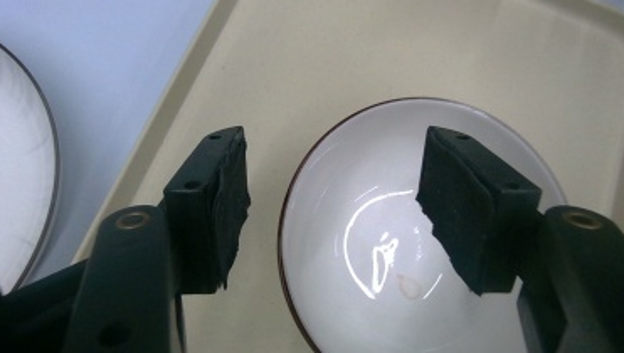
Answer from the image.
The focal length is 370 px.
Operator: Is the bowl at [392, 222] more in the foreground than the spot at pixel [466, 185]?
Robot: no
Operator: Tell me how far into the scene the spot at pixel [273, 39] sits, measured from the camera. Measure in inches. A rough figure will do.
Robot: about 9 inches
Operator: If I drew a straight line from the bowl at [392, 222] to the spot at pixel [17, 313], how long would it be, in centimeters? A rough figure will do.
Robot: about 16 centimeters
